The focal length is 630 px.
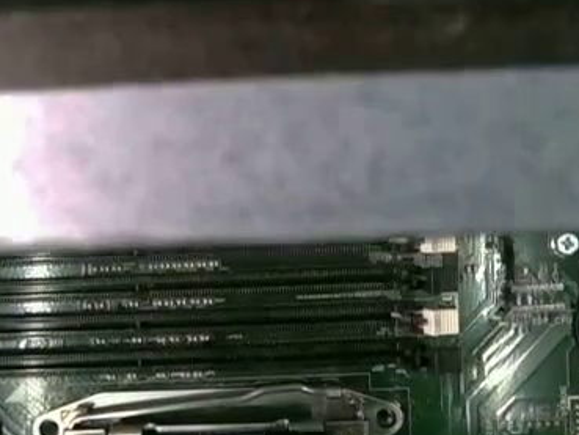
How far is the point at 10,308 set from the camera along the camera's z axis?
0.170 m

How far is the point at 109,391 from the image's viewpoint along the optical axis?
0.171 metres

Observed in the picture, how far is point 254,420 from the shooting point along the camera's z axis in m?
0.170

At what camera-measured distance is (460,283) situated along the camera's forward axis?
0.573 feet

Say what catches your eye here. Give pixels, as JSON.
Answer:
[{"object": "case wall", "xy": [234, 159]}]

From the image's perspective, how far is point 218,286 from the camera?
0.563ft

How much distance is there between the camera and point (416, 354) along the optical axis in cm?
17.0

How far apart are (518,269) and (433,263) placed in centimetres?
2.8

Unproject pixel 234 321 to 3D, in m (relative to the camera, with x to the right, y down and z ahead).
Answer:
(-0.015, 0.029, 0.172)

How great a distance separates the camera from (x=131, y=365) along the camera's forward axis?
171 mm

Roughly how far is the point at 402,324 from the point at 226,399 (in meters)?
0.052

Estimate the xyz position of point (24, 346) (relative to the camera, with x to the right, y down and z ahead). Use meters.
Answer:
(-0.074, 0.036, 0.170)

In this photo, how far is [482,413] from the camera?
176mm

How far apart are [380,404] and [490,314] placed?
39 mm

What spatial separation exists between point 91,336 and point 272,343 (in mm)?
50
